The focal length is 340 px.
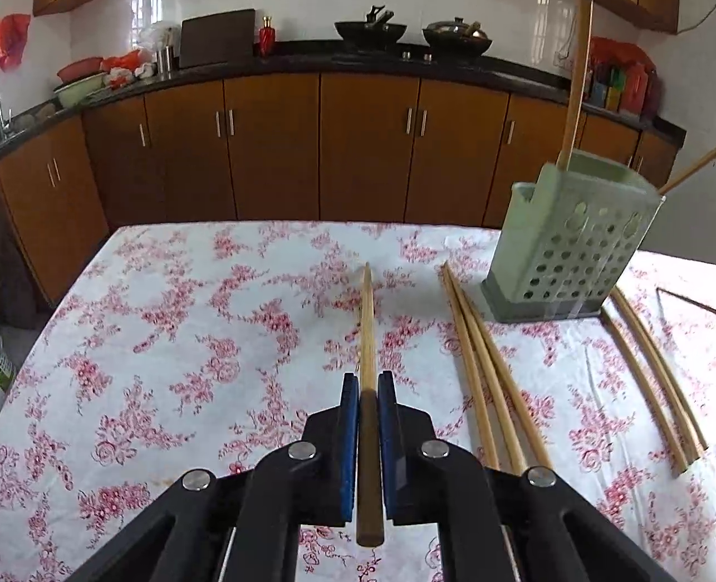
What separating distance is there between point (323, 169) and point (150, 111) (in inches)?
31.55

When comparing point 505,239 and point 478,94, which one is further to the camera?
point 478,94

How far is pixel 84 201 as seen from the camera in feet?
3.929

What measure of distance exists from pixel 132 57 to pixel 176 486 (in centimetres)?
215.5

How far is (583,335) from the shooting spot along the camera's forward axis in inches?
10.40

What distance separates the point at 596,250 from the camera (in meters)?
0.226

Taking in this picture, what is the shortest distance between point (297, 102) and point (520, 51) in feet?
4.271

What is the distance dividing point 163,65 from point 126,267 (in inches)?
68.20

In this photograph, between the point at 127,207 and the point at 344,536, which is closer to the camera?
the point at 344,536

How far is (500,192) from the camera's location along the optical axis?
1412 millimetres

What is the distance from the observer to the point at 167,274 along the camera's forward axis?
11.78 inches

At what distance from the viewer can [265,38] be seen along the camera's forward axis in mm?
1310

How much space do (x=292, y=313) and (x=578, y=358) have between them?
242 mm

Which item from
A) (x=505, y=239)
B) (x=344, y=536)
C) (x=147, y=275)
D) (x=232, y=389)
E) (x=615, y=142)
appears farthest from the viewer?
(x=615, y=142)

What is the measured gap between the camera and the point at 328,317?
27.0cm

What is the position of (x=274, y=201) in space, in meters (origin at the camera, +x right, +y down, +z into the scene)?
(-0.363, -0.388, 1.425)

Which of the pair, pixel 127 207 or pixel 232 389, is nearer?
pixel 232 389

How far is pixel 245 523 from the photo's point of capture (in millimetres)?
53

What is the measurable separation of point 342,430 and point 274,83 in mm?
1321

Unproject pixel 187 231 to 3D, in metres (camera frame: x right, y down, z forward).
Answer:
(-0.196, -0.069, 0.358)

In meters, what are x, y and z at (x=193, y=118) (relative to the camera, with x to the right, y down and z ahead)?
(-0.663, -0.692, 1.140)

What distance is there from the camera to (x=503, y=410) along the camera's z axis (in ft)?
0.667

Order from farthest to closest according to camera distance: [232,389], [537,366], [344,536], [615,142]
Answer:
1. [615,142]
2. [537,366]
3. [232,389]
4. [344,536]
